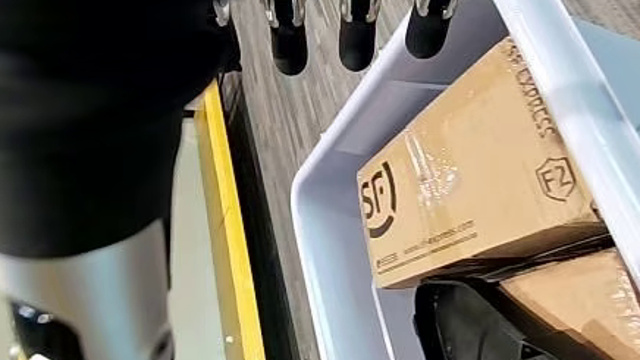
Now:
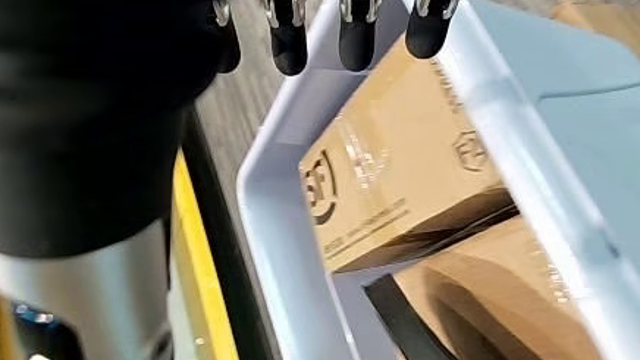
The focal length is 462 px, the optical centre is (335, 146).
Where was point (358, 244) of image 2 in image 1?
[415, 262]
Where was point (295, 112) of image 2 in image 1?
[360, 121]
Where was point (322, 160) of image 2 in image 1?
[382, 172]
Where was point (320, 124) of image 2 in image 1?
[385, 135]
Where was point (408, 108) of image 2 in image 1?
[486, 126]
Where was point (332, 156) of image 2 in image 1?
[394, 169]
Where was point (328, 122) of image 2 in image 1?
[393, 134]
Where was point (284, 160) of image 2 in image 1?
[342, 169]
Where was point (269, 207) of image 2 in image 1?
[321, 215]
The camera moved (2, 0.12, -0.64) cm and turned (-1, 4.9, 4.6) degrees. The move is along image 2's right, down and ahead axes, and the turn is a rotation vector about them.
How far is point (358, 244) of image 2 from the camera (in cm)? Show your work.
In image 1: (415, 262)
Lens distortion: small
With the camera's turn undone = (415, 262) rotated by (1, -4.9, -4.6) degrees = (383, 247)
Disparity in x = 383 - 358 = 25 px
Pixels from centre = 383 - 335 = 48 px
Depth = (focal length · move right - pixels from centre · move ahead) / disparity = (462 · 2 - 48 · (-0.64)) / 25 = (924 - (-30.72)) / 25 = 954.72 / 25 = 38.2 cm
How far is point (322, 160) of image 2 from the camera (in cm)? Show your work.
In image 1: (382, 172)
Lens distortion: small
With the camera's turn undone = (382, 172) rotated by (1, -4.9, -4.6) degrees = (344, 162)
Disparity in x = 344 - 322 = 22 px
Pixels from centre = 344 - 335 = 9 px
Depth = (focal length · move right - pixels from centre · move ahead) / disparity = (462 · 2 - 9 · (-0.64)) / 22 = (924 - (-5.76)) / 22 = 929.76 / 22 = 42.3 cm
